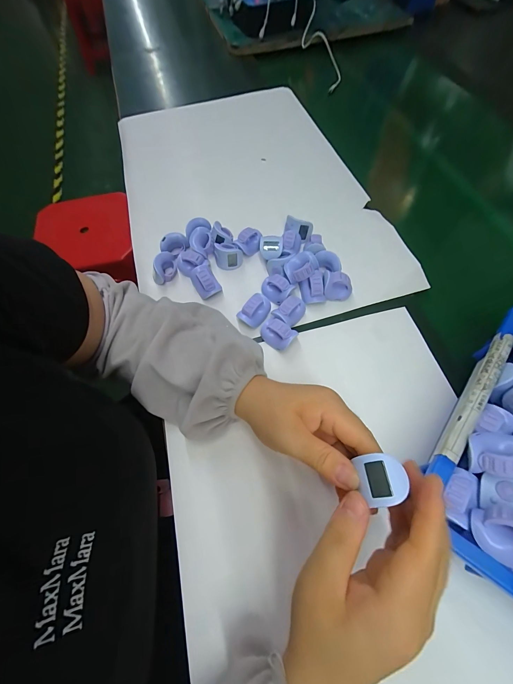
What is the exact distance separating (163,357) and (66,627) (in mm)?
183

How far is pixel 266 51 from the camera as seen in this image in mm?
662

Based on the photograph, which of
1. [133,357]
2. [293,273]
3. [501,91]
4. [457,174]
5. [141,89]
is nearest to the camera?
[133,357]

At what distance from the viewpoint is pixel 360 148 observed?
1215mm

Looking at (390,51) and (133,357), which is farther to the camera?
(390,51)

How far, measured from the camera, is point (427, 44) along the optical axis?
0.968 m

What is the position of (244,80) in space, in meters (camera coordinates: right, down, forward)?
(-0.035, -0.716, 0.763)

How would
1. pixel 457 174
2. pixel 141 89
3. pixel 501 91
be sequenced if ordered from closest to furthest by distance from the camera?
pixel 141 89, pixel 501 91, pixel 457 174

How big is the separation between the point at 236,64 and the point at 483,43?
0.867 meters

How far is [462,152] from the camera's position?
1300mm

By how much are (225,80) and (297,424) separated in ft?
3.321

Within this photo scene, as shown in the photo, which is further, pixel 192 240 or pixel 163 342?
pixel 192 240

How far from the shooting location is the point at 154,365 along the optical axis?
0.855 feet

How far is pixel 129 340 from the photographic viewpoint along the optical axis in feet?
0.893

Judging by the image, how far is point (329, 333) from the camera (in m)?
0.342

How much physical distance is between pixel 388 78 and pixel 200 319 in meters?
1.062

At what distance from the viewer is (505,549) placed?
186 mm

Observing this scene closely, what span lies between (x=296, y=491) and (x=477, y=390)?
184 millimetres

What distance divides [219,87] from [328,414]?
1005 mm

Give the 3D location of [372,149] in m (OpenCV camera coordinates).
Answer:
(0.542, -0.899, 1.312)

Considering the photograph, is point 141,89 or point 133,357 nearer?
point 133,357

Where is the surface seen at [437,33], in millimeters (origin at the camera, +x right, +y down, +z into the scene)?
(596, -1020, 929)

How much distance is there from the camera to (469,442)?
0.220 metres
